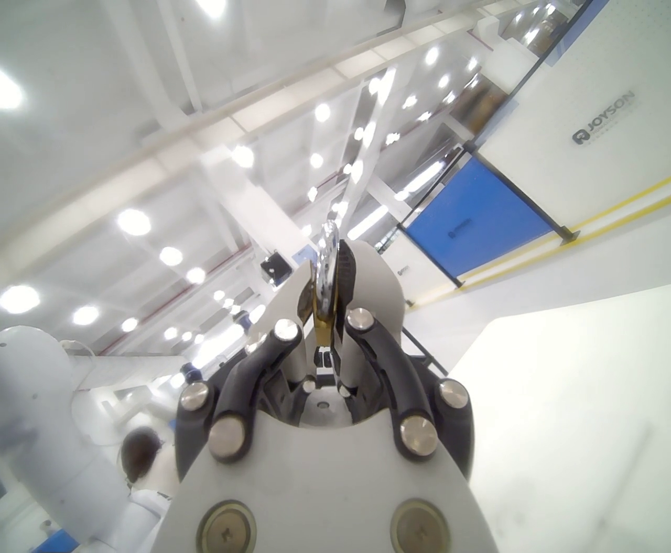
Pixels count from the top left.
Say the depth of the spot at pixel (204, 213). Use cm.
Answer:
About 418.5 centimeters.
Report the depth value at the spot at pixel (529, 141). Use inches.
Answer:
About 71.2 inches.
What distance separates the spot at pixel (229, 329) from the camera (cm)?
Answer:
About 627.6 centimeters.
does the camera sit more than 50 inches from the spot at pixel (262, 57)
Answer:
Yes.
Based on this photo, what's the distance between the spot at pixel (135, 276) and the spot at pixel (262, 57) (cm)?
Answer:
About 385.5 centimeters.
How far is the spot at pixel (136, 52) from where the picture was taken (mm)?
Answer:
About 2269 millimeters.
